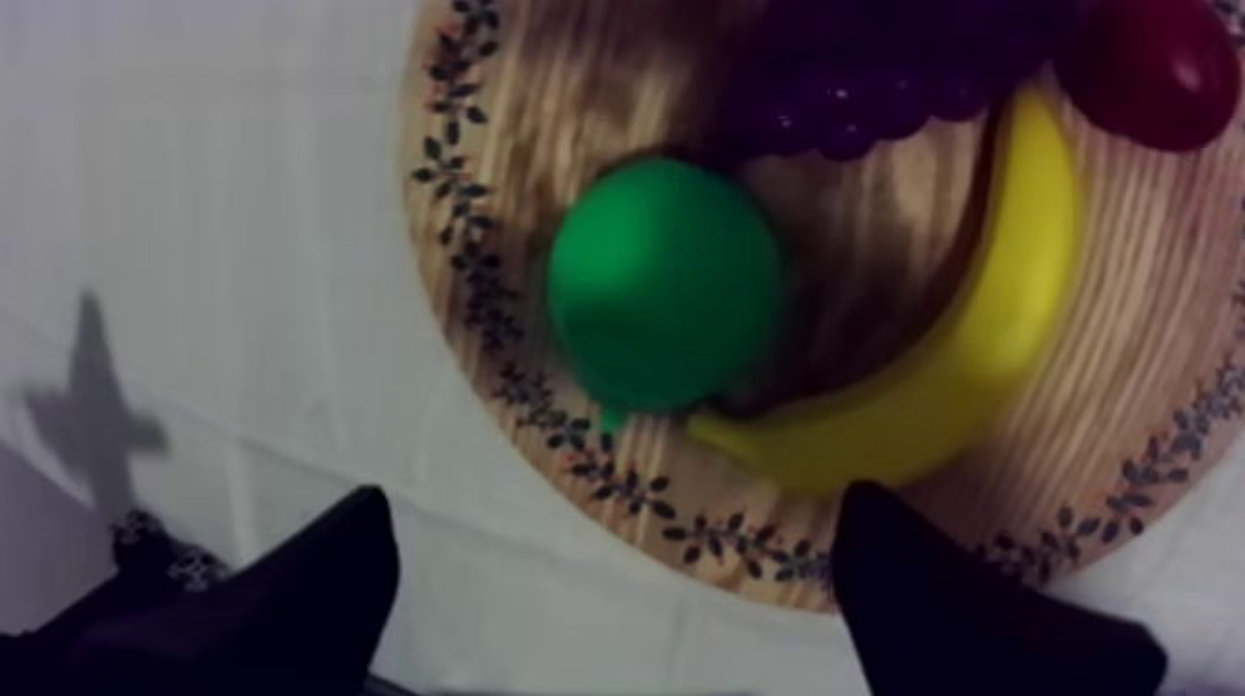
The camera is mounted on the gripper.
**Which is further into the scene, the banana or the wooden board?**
Probably the wooden board.

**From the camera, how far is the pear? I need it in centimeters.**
The depth is 18.0 centimetres.

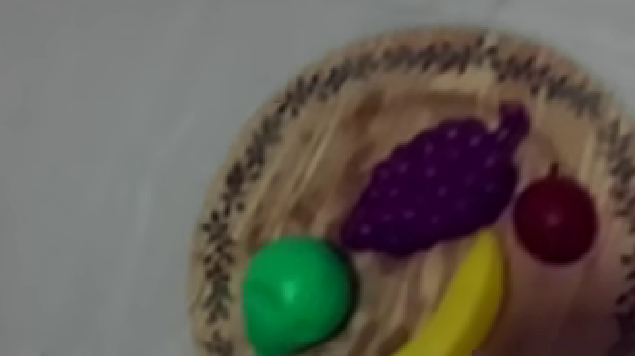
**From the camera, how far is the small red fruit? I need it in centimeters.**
The depth is 38.9 centimetres.

